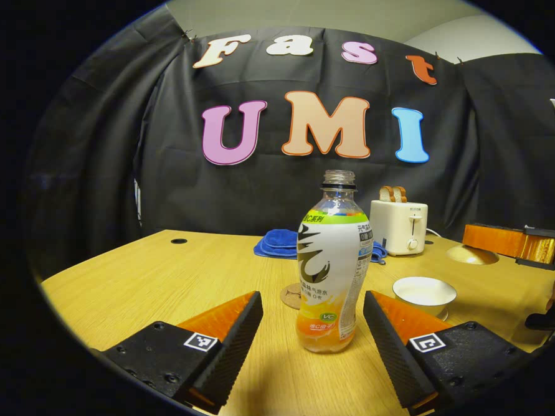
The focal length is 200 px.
Tell me the depth offset from point (301, 354) to point (253, 185).
Options: 98.0 inches | 23.3 inches | 47.8 inches
23.3 inches
Can you tell if point (401, 189) is more than 50 inches away from the camera?
Options: Yes | No
No
Is point (205, 187) less than 43 inches out from the lens?
Options: No | Yes
Yes
Which object lies further away from the lens, point (238, 251) or point (256, 75)?
Options: point (238, 251) | point (256, 75)
point (256, 75)
